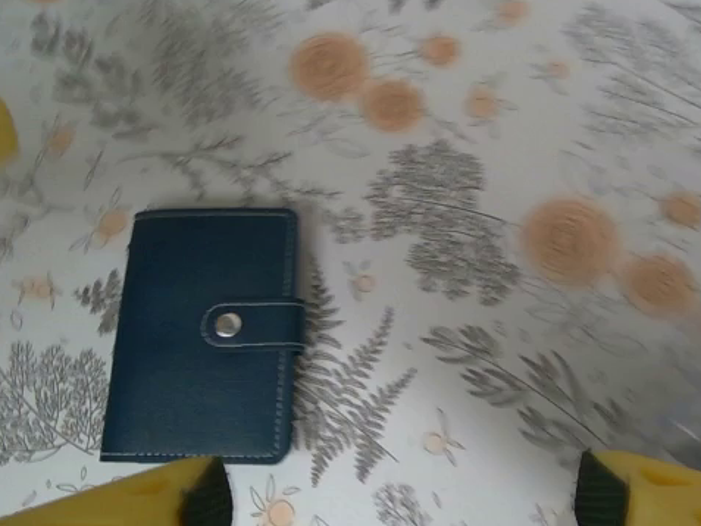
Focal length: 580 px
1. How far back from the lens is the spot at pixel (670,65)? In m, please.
0.264
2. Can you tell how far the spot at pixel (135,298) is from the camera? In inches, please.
9.7
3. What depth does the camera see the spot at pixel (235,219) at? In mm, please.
251
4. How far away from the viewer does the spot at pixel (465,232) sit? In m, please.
0.255
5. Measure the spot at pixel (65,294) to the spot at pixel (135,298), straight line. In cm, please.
5.1
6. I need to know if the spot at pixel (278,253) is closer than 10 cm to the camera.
No
